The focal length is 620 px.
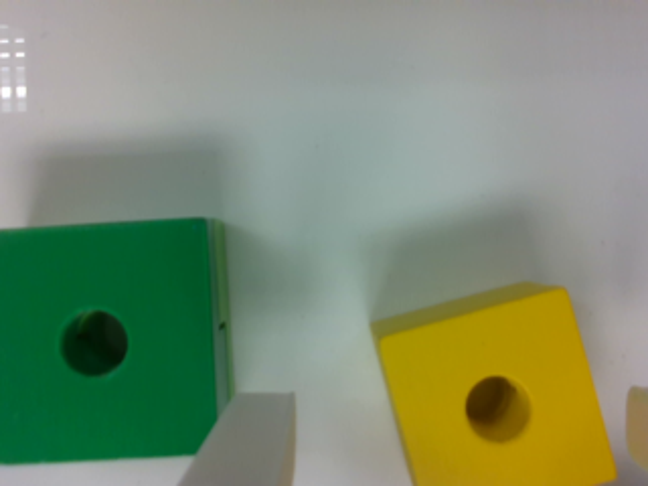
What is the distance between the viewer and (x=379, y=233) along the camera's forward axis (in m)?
0.188

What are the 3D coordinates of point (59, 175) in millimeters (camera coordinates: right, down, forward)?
(-80, -20, 187)

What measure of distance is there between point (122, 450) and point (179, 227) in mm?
58

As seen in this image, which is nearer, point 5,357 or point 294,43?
point 5,357

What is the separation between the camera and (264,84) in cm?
18.7

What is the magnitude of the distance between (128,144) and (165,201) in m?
0.020

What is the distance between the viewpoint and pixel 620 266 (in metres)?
0.188

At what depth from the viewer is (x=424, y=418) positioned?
0.159 meters

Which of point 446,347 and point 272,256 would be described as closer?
point 446,347

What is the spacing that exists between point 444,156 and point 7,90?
0.132 meters

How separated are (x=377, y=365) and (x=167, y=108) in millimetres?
100

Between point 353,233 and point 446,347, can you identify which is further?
point 353,233

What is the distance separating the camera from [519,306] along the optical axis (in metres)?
0.159

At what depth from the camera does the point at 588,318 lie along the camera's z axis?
188mm

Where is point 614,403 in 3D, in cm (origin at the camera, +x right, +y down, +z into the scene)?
(8.7, 4.9, 18.8)

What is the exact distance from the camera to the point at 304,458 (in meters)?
0.188

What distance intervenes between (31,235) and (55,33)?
67 mm

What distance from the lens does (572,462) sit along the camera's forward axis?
6.24 inches

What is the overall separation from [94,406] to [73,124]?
3.29 inches

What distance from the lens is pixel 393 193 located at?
0.188 m

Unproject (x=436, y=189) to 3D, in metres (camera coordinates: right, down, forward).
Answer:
(0.034, -0.016, 0.188)
